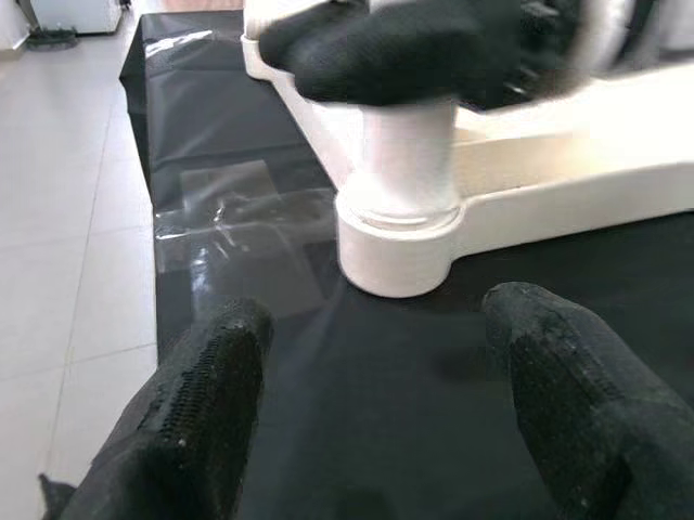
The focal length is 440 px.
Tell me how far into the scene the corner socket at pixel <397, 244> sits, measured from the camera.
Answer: I'd estimate 7.9 in.
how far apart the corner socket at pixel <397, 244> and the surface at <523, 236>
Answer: Roughly 3.6 in.
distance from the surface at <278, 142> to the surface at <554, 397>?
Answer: Estimated: 12.8 in.
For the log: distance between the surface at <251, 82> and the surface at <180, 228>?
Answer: Roughly 10.0 in.
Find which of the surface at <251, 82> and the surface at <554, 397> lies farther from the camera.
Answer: The surface at <251, 82> is farther.
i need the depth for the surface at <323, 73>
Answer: Maybe 4.8 in.
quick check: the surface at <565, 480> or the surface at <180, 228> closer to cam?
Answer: The surface at <565, 480>, by the look of it.
